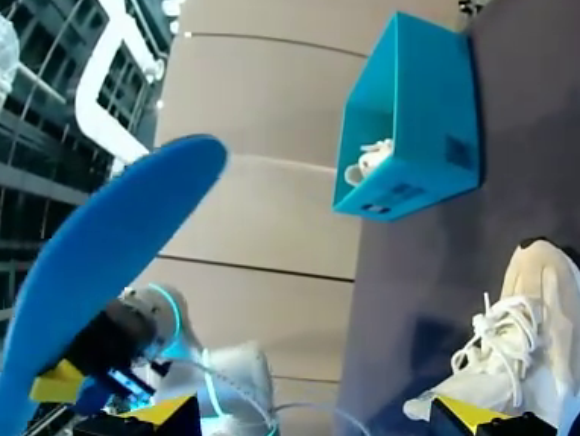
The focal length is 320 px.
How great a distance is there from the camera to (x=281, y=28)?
5.937 feet

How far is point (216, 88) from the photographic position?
1884 millimetres

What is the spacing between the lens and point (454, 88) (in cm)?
42.1

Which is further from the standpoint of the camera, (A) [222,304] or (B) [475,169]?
(A) [222,304]

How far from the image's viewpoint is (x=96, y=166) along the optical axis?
590.5cm

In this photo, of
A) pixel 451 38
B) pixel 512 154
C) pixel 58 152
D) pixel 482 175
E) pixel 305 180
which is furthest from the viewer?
pixel 58 152

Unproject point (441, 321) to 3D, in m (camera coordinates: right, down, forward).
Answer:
(0.234, 0.153, 0.435)

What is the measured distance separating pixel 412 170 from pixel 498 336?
0.259m

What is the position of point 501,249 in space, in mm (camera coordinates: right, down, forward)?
(257, 28, 328)

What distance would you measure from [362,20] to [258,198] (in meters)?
1.356

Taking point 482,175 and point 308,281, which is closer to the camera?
point 482,175

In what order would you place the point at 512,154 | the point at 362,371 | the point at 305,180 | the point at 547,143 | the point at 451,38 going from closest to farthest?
1. the point at 547,143
2. the point at 512,154
3. the point at 451,38
4. the point at 362,371
5. the point at 305,180

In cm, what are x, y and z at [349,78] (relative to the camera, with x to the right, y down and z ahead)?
(35.7, -91.0, 189.1)

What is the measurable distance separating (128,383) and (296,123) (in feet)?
6.177

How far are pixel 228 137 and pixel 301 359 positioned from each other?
1.458 meters

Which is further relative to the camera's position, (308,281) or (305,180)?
(305,180)

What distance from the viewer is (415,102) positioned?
1.331 feet

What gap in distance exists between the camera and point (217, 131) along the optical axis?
6.386 feet

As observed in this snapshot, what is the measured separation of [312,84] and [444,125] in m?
1.657

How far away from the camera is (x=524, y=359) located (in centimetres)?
17.0

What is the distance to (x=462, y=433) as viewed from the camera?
0.063 meters

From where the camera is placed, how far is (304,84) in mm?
1898

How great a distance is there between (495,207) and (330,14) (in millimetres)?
1939
